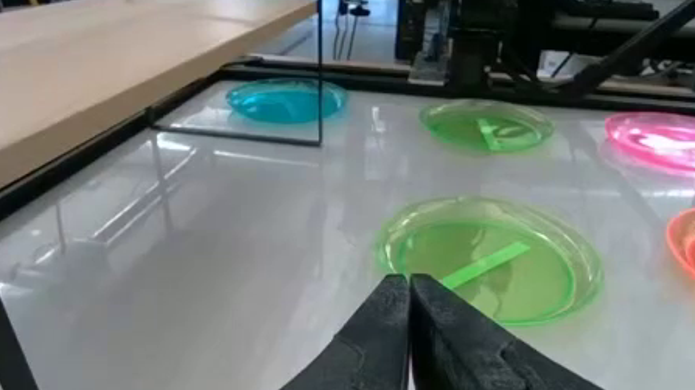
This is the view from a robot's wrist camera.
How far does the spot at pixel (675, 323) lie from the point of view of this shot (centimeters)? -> 30.9 cm.
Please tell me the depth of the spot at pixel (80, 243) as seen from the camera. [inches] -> 15.2 in.
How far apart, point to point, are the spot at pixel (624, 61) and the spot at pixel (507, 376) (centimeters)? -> 72.7 cm.
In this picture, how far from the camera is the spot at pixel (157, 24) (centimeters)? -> 36.8 cm.
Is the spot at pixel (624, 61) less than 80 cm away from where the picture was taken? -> Yes.
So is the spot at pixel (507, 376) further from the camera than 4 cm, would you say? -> Yes.
